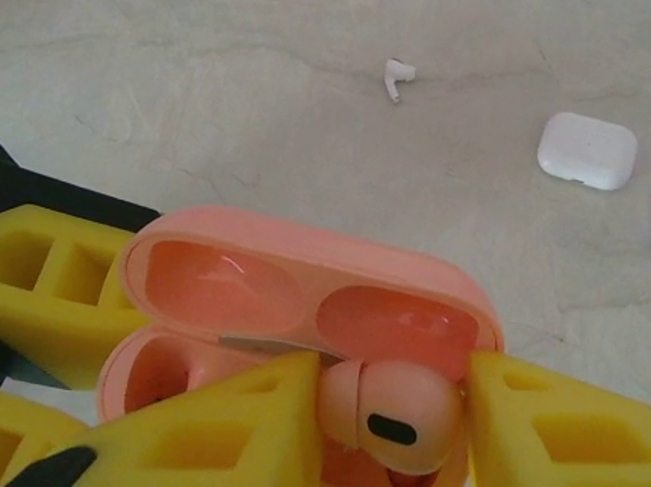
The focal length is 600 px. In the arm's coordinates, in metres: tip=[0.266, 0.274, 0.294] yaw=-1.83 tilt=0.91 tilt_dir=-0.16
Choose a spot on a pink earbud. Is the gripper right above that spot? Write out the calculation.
Pink earbud: pixel (388, 415)
Spot straight below the gripper: (390, 383)
Error right in the image ≈ 0.000 m
Error up in the image ≈ -0.005 m
Image right, in the arm's axes = (cos(yaw), sin(yaw)) = (cos(-1.83), sin(-1.83)) = (-0.256, -0.967)
Image up, in the arm's axes = (-sin(yaw), cos(yaw)) = (0.967, -0.256)
Move = error right × image right + error up × image up = 0.000 × (-0.256, -0.967) + (-0.005) × (0.967, -0.256) = (-0.005, 0.001) m
New position = tip + move = (0.266, 0.274) + (-0.005, 0.001) = (0.261, 0.275) m
Length of the move = √((-0.005)² + 0.001²) = 0.005 m
Lined up (within 0.02 m)? 0.005 < 0.02, so yes
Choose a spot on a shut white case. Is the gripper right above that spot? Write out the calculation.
Shut white case: pixel (588, 150)
Spot straight below the gripper: (390, 383)
Error right in the image ≈ 0.098 m
Error up in the image ≈ 0.161 m
Image right, in the arm's axes = (cos(yaw), sin(yaw)) = (cos(-1.83), sin(-1.83)) = (-0.256, -0.967)
Image up, in the arm's axes = (-sin(yaw), cos(yaw)) = (0.967, -0.256)
Move = error right × image right + error up × image up = 0.098 × (-0.256, -0.967) + 0.161 × (0.967, -0.256) = (0.131, -0.136) m
New position = tip + move = (0.266, 0.274) + (0.131, -0.136) = (0.397, 0.138) m
Length of the move = √(0.131² + (-0.136)²) = 0.189 m
Lined up (within 0.02 m)? 0.189 ≥ 0.02, so no
